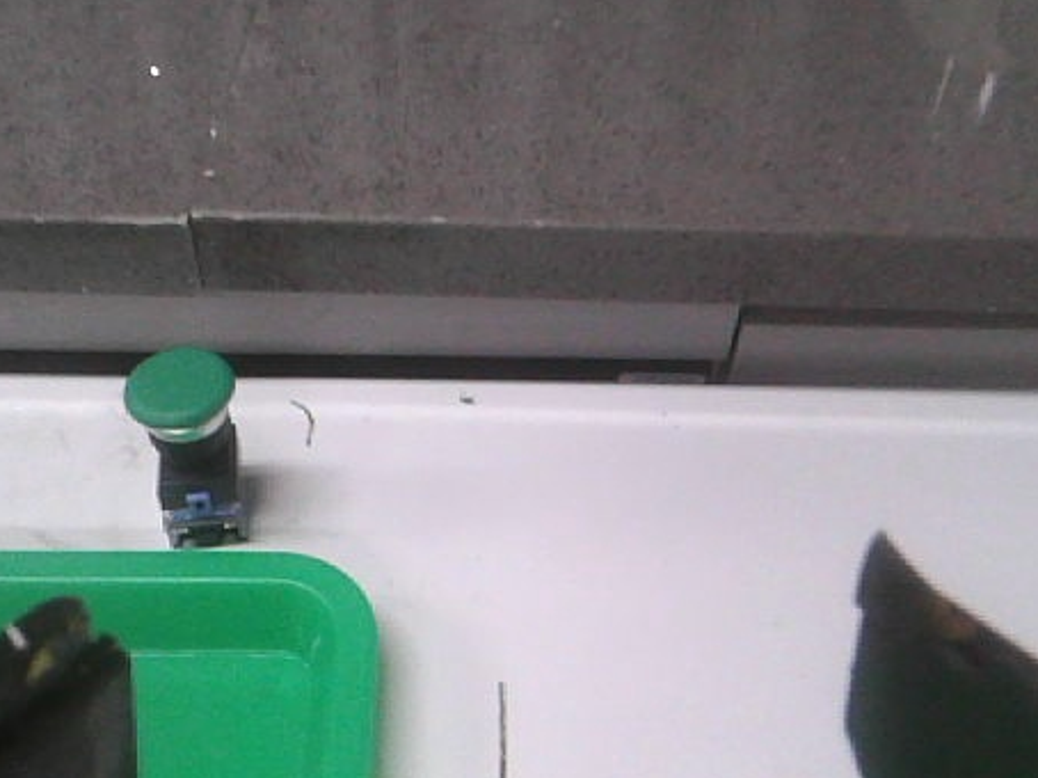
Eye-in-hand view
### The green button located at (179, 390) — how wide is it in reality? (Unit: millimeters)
I'd put it at 36 millimeters.

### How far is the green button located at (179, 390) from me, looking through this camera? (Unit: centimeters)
I'd say 39.5 centimeters.

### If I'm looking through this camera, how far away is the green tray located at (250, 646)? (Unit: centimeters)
40.2 centimeters from the camera.

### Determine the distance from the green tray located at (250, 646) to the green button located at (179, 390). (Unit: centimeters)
Looks like 9.5 centimeters.

